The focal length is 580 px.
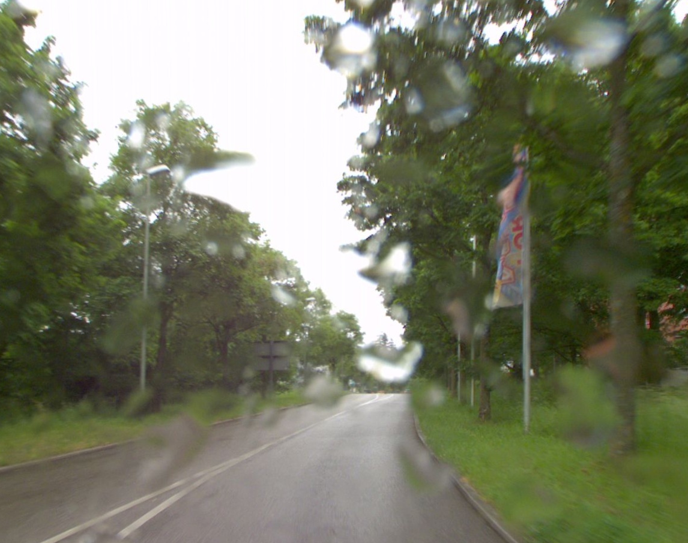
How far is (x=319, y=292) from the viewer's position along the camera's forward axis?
215 feet

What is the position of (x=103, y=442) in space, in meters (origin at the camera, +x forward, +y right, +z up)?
(12.40, -5.60, -3.88)

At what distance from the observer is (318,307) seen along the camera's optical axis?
225 ft

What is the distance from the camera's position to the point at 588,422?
30.3ft

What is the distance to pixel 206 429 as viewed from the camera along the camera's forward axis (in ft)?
59.2

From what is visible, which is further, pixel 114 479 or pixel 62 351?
pixel 62 351

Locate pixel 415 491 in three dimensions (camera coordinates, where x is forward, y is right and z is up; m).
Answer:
(7.55, 0.90, -2.83)

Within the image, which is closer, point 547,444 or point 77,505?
point 77,505

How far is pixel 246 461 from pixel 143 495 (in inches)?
142

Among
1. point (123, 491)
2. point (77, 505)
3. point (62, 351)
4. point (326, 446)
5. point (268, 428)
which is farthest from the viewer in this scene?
point (62, 351)

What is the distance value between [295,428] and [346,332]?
57.2 meters

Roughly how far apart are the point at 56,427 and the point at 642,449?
12848mm

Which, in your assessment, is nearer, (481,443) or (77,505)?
(77,505)

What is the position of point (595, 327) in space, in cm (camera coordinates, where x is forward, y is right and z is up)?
(2364, 904, -222)

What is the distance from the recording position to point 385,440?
14312 mm

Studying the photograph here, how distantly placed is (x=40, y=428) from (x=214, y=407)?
44.3 feet

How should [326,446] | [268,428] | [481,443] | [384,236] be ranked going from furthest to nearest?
[268,428] > [384,236] > [326,446] > [481,443]

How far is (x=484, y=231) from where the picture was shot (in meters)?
18.3

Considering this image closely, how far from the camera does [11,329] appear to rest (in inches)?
689

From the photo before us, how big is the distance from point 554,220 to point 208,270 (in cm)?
1702

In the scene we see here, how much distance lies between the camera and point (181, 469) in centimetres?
920

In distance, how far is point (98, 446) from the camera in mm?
12129

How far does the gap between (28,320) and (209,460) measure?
11.3 meters
